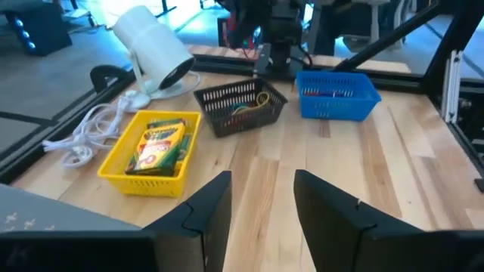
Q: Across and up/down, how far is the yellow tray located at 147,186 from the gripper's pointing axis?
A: The sideways and vertical offset from the gripper's axis to the yellow tray located at 147,186 is 14.2 cm to the left and 11.9 cm down.
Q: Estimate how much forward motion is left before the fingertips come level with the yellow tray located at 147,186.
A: About 19.3 cm along the axis.
